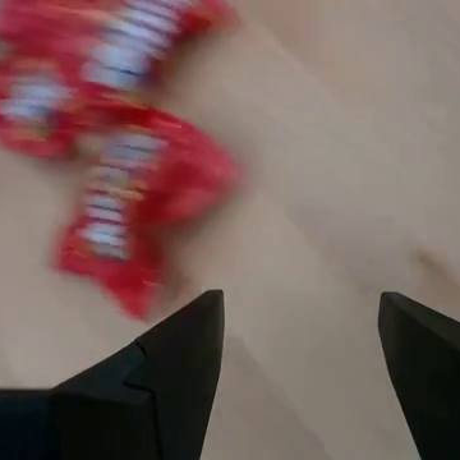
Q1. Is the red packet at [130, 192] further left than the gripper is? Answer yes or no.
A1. yes

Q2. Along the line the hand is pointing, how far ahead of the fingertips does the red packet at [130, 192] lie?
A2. 5 cm

